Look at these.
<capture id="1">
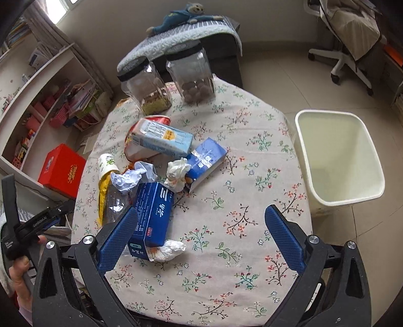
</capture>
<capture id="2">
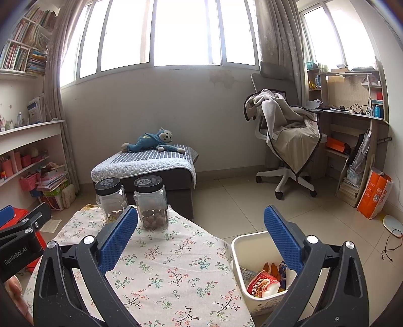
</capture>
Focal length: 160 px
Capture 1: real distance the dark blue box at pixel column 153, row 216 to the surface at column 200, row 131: 8 inches
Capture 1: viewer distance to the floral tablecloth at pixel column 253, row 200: 10 inches
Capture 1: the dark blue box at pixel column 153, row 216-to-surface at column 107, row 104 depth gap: 35 inches
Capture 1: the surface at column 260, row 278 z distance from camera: 7 inches
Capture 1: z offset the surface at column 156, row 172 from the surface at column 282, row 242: 10 inches
